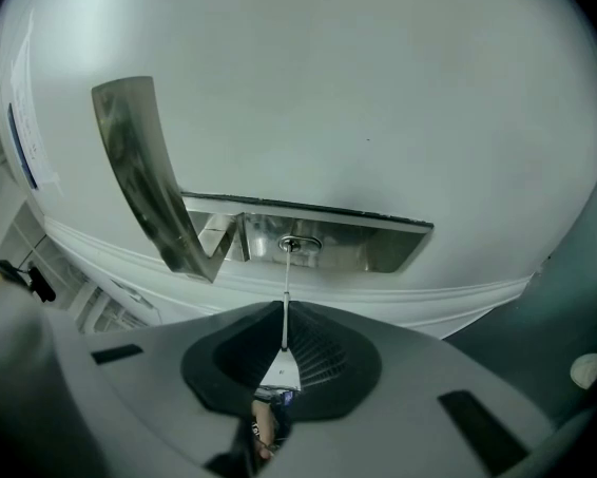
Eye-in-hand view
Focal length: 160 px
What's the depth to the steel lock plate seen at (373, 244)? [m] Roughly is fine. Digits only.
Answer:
0.14
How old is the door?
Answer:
Can't tell from the photo.
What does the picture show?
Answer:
A wide-angle close-up shows a key in the lock of a pale door with a shiny lever handle, with a dark gripper in the foreground.
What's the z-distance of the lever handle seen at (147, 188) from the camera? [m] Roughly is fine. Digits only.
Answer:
0.05
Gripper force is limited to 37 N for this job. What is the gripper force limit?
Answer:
The gripper force limit is 37 N.
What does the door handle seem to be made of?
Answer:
It seems to be made of shiny metal.
